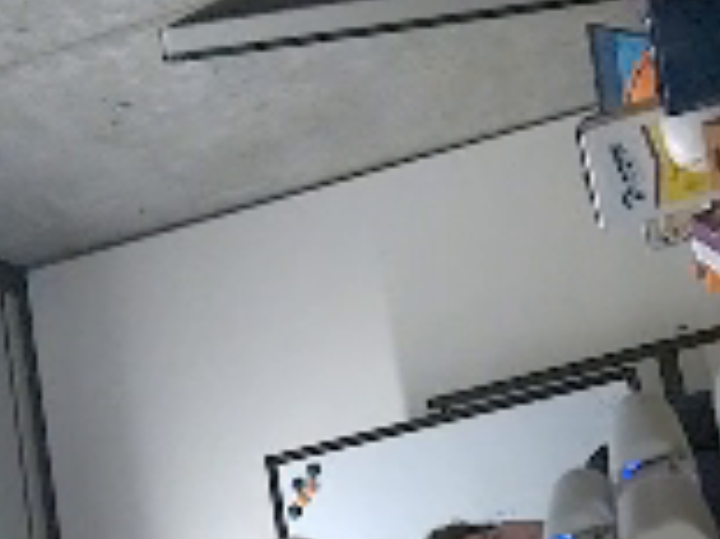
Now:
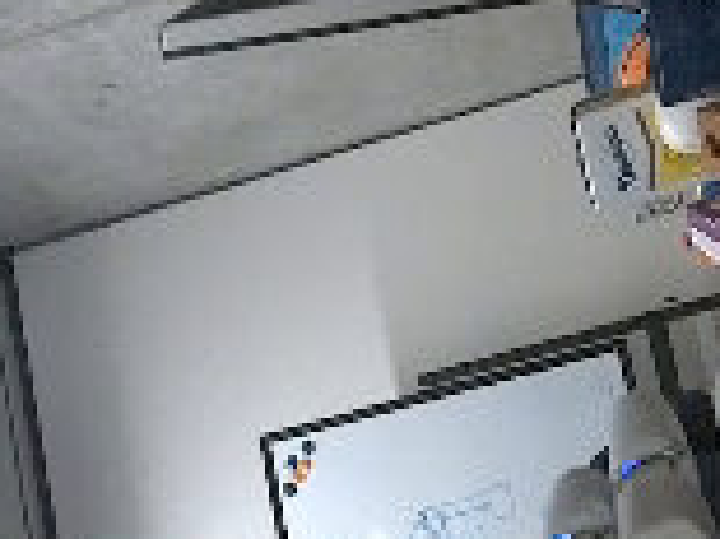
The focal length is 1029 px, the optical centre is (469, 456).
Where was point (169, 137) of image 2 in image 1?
[183, 157]
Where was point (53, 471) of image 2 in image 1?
[60, 488]
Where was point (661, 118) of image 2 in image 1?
[667, 132]
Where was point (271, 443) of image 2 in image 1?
[277, 464]
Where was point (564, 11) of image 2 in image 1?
[577, 36]
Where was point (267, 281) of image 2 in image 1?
[278, 302]
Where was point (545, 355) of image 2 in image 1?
[553, 382]
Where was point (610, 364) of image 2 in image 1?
[618, 389]
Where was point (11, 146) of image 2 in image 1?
[26, 162]
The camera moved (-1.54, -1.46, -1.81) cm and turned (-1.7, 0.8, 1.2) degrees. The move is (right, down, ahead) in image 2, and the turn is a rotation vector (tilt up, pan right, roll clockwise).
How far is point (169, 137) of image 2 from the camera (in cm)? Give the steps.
Same point in image 1: (183, 157)
Lens distortion: small, but non-square pixels can throw off triangulation
Depth ≈ 215.8 cm
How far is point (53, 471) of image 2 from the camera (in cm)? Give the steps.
Same point in image 1: (60, 488)
Lens distortion: small
Without the rotation = (60, 488) rotated by (1.7, -0.8, -1.2) degrees = (44, 466)
Shift in x = 44 − 53 = -9 px, too small to triangulate
Depth ≈ 244.8 cm
